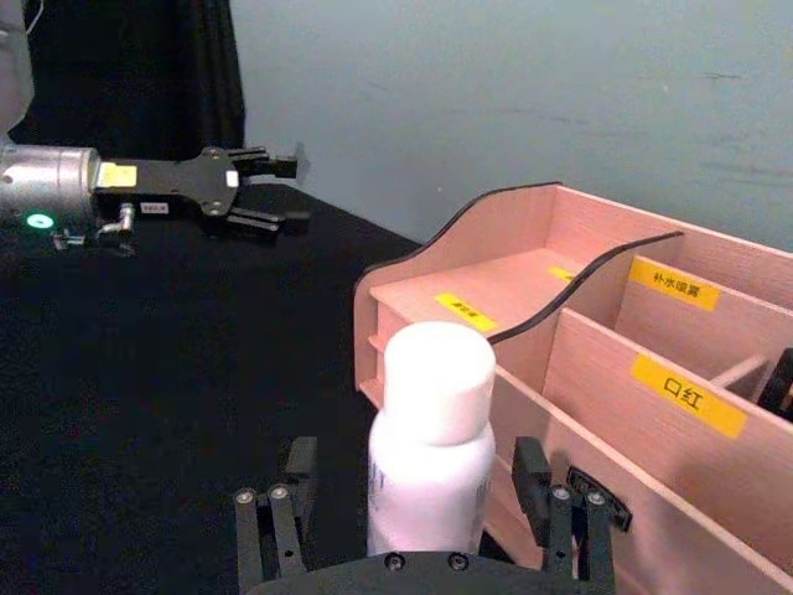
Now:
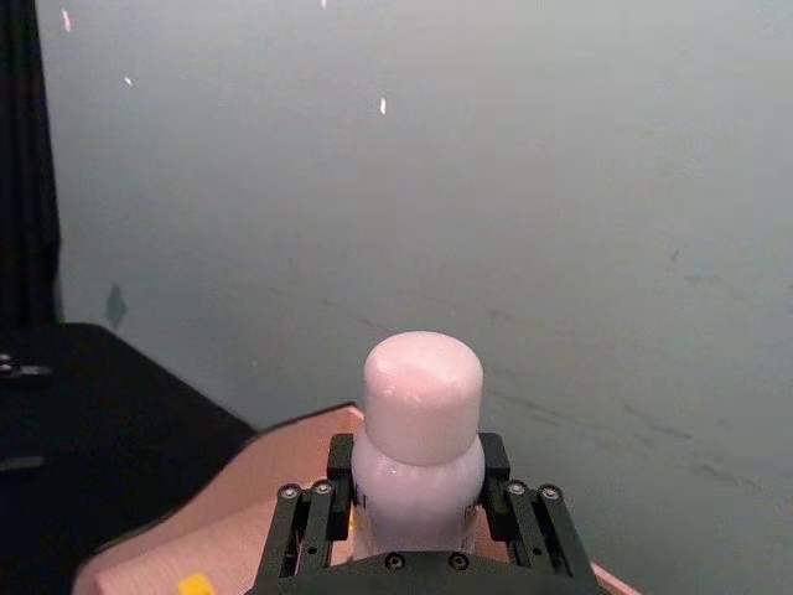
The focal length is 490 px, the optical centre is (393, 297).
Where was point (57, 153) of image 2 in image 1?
[237, 26]
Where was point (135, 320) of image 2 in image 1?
[318, 173]
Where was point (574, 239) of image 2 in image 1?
out of view
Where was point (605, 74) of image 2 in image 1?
out of view
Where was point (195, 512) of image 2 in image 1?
[434, 255]
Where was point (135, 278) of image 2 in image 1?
[317, 132]
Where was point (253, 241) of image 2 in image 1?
[438, 64]
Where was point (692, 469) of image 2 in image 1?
out of view
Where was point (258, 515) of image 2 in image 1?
[482, 268]
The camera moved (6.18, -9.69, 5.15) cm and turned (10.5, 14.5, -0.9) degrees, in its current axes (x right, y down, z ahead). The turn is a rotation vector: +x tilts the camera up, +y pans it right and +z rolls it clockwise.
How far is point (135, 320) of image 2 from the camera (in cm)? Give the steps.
In image 1: (318, 173)
Lens distortion: small
With the camera's turn undone = (318, 173) rotated by (-10.5, -14.5, 0.9) degrees = (189, 258)
Shift in y = 258 − 320 = -62 px
Pixels from centre = 258 − 297 = -39 px
Depth = (focal length × move down − pixels from centre × move ahead) / shift = (490 × (-9.69) − (-39) × 5.15) / (-62) = (-4748.1 − (-200.85)) / (-62) = -4547.25 / (-62) = 73.3 cm
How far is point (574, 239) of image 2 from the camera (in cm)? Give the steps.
In image 1: out of view, so can't triangulate
Depth ≈ 32.1 cm
